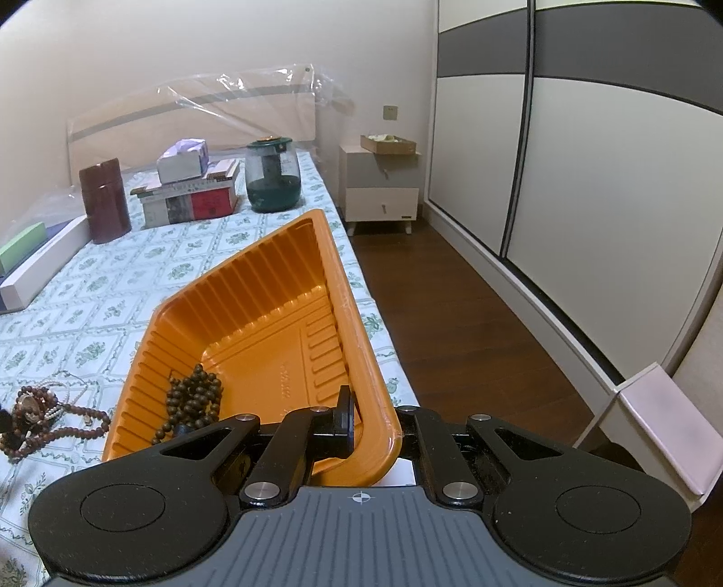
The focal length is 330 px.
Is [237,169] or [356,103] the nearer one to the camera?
[237,169]

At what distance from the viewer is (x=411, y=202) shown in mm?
1734

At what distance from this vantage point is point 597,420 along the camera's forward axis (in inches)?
21.99

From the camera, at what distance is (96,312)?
1.260 ft

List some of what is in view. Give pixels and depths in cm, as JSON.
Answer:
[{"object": "orange tray", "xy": [280, 289], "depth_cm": 32.3}]

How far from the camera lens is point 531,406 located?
2.927 ft

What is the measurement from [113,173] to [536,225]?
4.361 feet

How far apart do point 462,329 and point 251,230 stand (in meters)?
0.849

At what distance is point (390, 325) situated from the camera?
47.73 inches

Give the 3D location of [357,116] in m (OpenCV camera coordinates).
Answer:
(-0.016, -1.129, 1.719)

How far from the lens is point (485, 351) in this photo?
1.096 meters

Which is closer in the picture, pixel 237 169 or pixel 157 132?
pixel 237 169

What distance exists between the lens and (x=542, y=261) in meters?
1.115

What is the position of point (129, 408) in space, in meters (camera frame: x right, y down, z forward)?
(-0.176, 0.073, 0.206)

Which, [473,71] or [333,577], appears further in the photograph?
[473,71]

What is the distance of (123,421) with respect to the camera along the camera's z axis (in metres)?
0.194

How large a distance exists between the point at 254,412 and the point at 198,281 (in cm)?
16.0

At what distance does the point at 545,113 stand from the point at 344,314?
1.221 m
